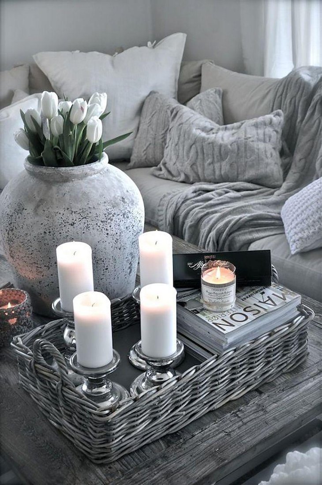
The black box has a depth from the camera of 1.94 m.
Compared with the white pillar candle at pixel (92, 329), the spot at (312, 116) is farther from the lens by 1.50 m.
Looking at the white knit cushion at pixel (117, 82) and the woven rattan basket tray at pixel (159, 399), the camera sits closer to the woven rattan basket tray.
